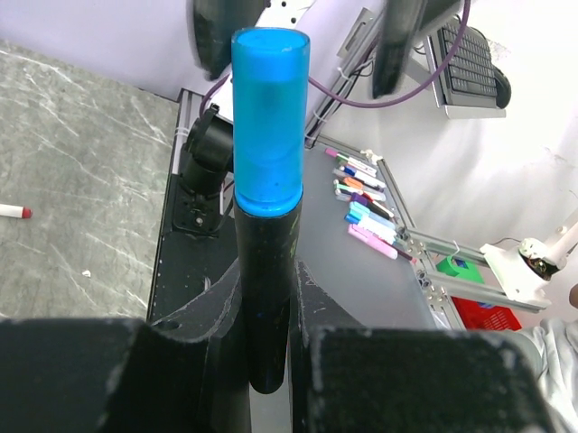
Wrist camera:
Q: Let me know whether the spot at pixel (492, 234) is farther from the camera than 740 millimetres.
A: yes
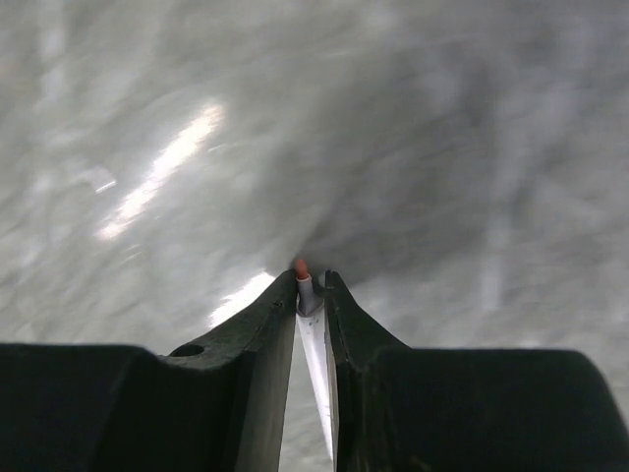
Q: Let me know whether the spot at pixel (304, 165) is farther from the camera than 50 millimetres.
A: yes
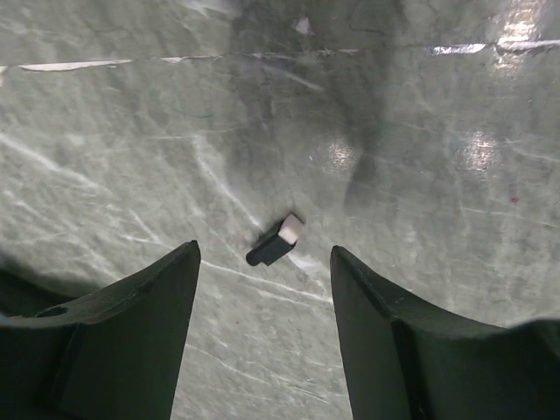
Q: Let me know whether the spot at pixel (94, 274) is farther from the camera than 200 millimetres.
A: yes
